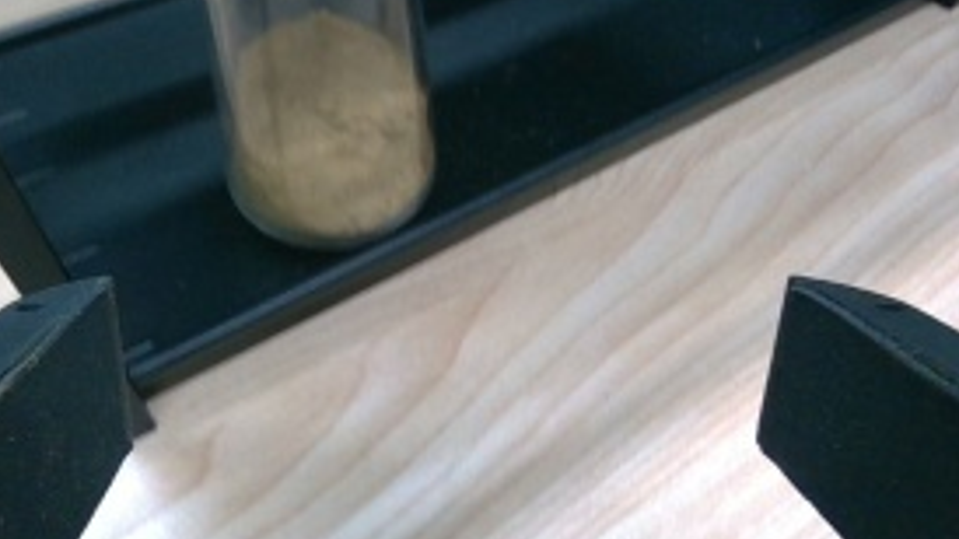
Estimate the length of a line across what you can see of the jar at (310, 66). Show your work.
Physical span ~ 5.1 cm
Endpoints: (218, 75), (420, 56)
Span in pixels = sqrt((420 - 218)**2 + (75 - 56)**2) = 203 px
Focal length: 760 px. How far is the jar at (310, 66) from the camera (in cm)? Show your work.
Distance from the camera = focal length * physical span / span in pixels = 760 * 5.1 / 203 = 19.1 cm
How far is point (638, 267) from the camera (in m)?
0.228
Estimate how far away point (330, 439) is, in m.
0.195
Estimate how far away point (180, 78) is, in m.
0.283
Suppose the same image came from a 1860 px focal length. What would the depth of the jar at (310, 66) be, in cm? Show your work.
Distance from the camera = focal length * physical span / span in pixels = 1860 * 5.1 / 203 = 46.7 cm
